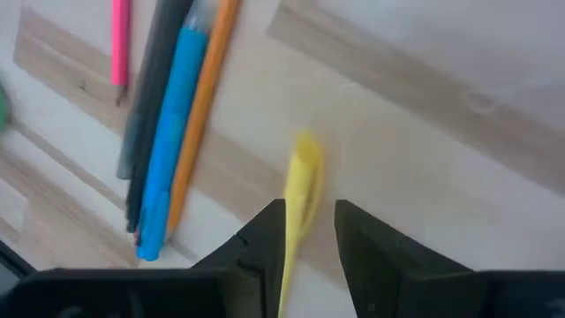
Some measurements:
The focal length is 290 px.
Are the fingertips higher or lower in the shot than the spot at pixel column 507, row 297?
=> higher
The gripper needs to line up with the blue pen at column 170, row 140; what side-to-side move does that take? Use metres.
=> left: 0.069 m
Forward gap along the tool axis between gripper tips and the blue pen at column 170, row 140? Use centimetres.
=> 4.7 cm
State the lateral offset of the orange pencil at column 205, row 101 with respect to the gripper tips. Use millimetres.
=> left: 50 mm
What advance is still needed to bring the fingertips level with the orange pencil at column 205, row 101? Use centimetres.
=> 5.0 cm
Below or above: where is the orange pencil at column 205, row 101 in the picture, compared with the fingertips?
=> above
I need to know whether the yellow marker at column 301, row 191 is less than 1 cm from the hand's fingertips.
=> no
